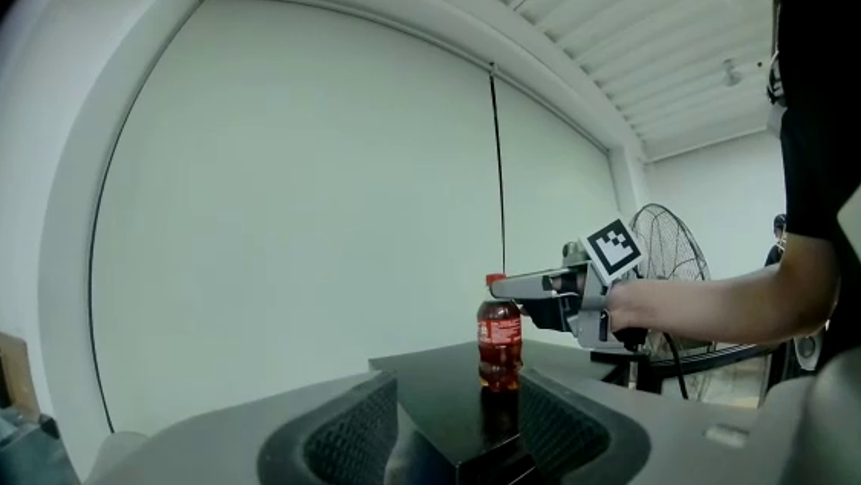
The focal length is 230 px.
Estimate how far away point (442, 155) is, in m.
1.009
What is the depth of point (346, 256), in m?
0.747
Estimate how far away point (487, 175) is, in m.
1.151
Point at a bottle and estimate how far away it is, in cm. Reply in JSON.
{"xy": [500, 331], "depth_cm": 27.9}
